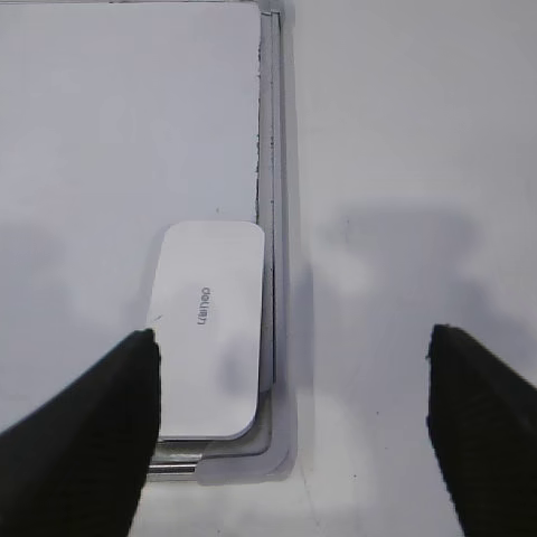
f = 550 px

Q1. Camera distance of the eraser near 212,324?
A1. Roughly 287 mm

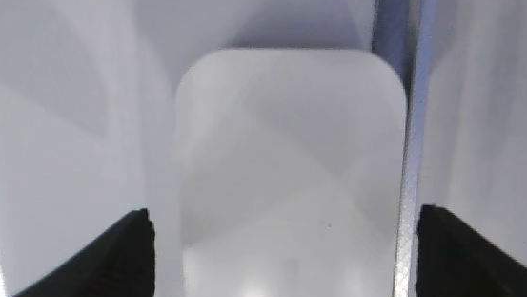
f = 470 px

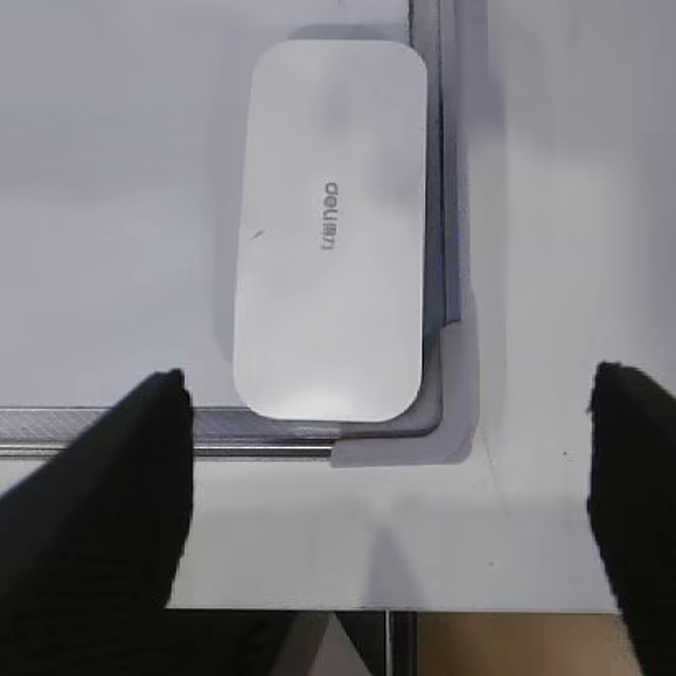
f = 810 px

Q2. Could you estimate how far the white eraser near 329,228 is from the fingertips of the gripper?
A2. Roughly 143 mm

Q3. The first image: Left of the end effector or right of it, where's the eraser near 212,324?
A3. Left

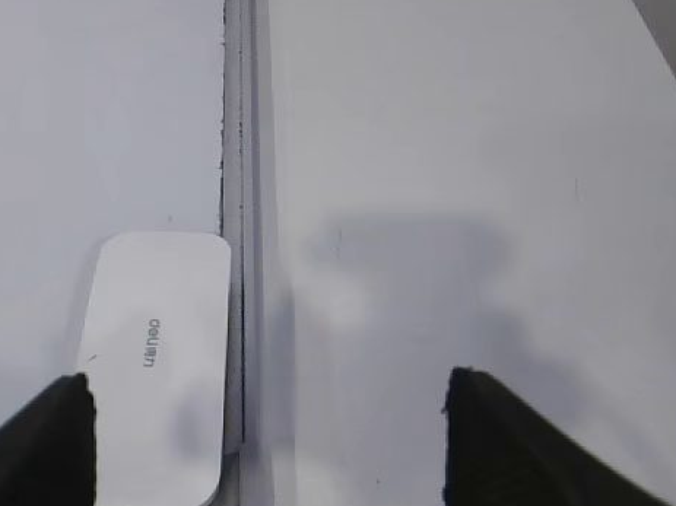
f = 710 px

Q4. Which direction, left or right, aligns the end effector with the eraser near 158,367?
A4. Left

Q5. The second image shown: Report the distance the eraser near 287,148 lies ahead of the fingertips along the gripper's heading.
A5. Roughly 13 mm

